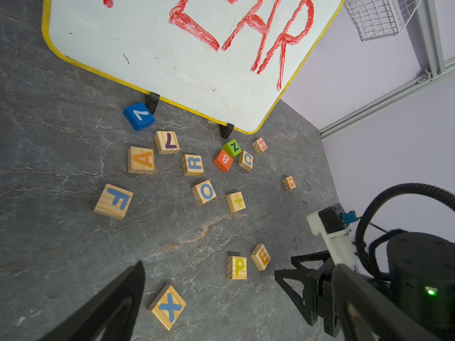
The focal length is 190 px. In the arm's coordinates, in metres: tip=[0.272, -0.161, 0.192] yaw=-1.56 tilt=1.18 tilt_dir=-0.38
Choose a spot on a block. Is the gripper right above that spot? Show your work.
Block: at (140, 159)
Spot straight below the gripper: (121, 286)
Offset right in the image ≈ -0.020 m, ignoring height (the point only appears right of the landing spot because of the viewpoint)
Offset up in the image ≈ 0.139 m
Image right, in the arm's axes = (cos(yaw), sin(yaw)) = (cos(-1.56), sin(-1.56)) = (0.011, -1.000)
Image up, in the arm's axes = (-sin(yaw), cos(yaw)) = (1.000, 0.011)
Move = offset right * image right + offset up * image up = -0.020 * (0.011, -1.000) + 0.139 * (1.000, 0.011) = (0.139, 0.022) m
Target = tip + move = (0.272, -0.161) + (0.139, 0.022) = (0.411, -0.139) m
Distance to move = sqrt(0.139^2 + 0.022^2) = 0.141 m
Lined up (within 0.02 m)? 0.141 >= 0.02, so no
